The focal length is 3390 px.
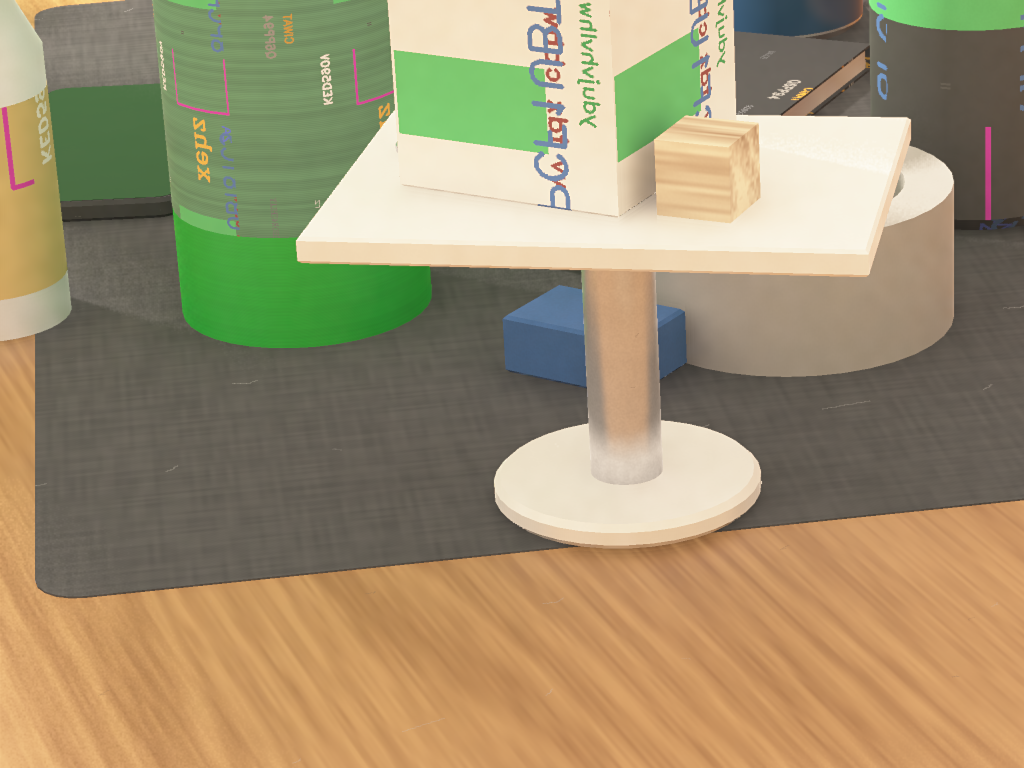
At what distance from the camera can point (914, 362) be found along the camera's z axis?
1114mm

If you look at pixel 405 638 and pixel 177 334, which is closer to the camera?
pixel 405 638

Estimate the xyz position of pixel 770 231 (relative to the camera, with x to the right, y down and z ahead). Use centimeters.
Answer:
(7.2, -4.2, 94.0)

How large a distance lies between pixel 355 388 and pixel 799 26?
1.295 feet

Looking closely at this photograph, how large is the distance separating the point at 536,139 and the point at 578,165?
0.015 m

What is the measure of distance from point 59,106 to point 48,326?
23.1 cm

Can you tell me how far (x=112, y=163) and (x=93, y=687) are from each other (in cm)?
42.6

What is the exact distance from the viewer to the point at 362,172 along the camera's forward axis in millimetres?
1005

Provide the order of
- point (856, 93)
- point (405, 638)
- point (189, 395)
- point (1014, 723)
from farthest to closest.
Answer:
point (856, 93) > point (189, 395) > point (405, 638) > point (1014, 723)

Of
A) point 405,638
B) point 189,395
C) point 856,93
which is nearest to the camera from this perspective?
point 405,638

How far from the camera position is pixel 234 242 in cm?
114.5

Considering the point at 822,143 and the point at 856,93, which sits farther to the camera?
the point at 856,93

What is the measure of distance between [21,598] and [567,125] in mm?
211

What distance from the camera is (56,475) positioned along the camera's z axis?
41.98 inches

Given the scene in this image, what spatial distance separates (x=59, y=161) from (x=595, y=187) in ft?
1.387

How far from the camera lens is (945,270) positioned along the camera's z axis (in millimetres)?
1128

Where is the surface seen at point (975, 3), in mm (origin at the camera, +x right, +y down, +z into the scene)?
(162, -133, 1187)

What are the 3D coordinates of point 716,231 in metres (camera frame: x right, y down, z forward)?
(0.057, -0.042, 0.943)

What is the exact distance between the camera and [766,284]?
1098mm

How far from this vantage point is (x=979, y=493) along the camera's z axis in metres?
1.018

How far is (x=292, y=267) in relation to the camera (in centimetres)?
114.4

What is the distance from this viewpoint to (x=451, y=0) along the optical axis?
959 millimetres
